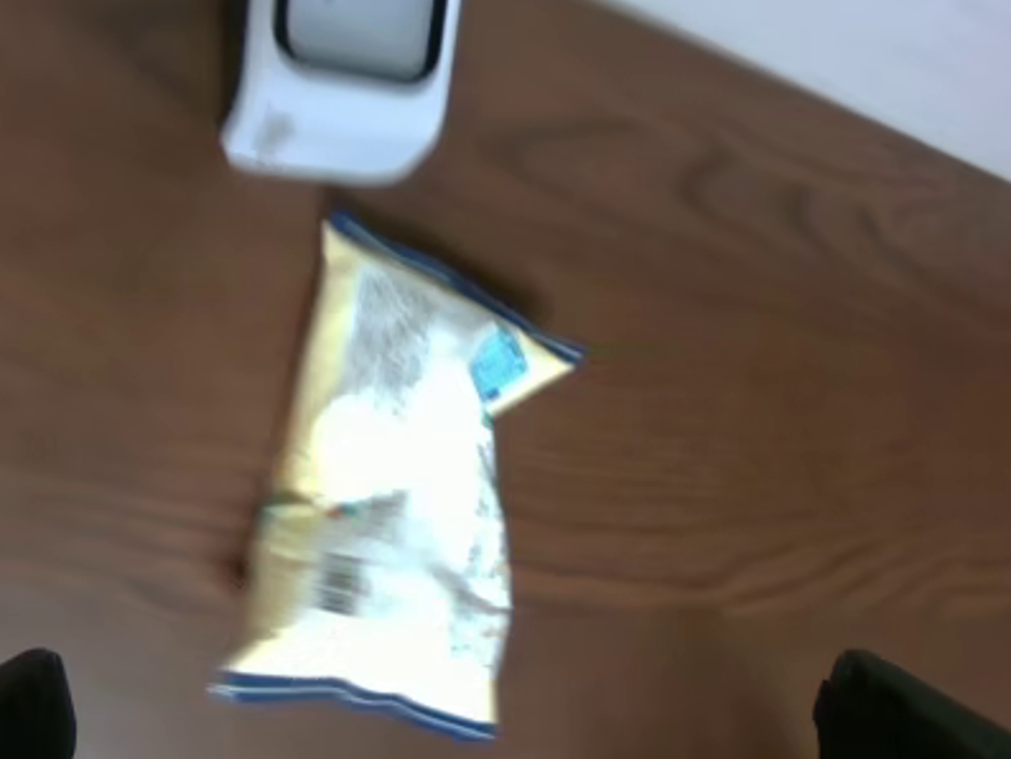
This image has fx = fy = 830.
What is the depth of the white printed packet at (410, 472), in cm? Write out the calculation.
Physical size ~ 19.4 cm
Edges: (354, 705), (458, 276)
Size in pixels = sqrt((458 - 354)**2 + (705 - 276)**2) = 441 px
Distance from the camera = focal length * physical size / size in pixels = 830 * 19.4 / 441 = 36.5 cm
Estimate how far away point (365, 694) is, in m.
0.350
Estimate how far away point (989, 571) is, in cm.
65.5
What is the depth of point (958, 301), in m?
0.638
